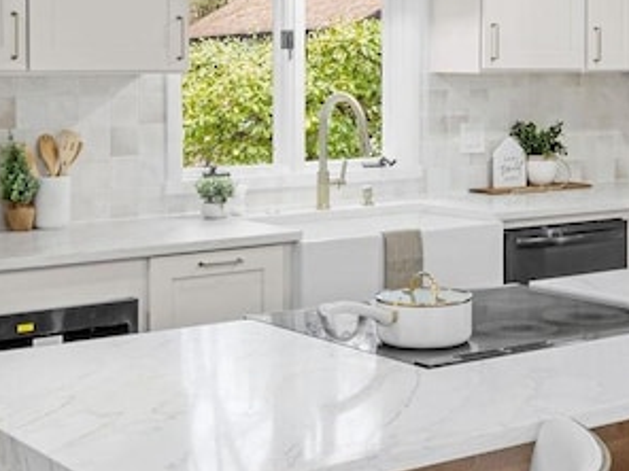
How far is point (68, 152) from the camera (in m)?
4.609
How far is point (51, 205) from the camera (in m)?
4.504
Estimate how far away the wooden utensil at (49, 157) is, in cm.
455.9
